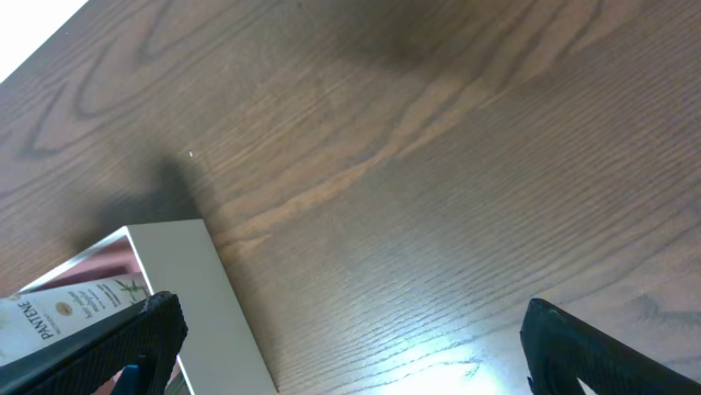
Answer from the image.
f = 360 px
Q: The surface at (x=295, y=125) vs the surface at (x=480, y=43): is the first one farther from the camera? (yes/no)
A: yes
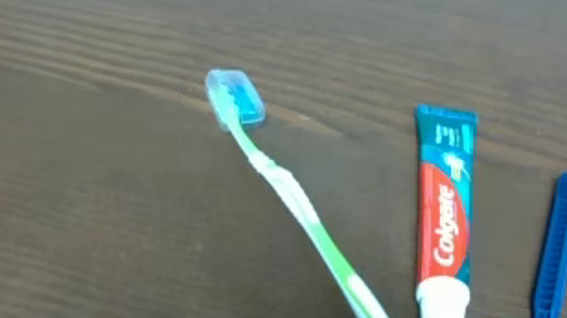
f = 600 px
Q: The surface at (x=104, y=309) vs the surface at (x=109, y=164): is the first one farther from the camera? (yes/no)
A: no
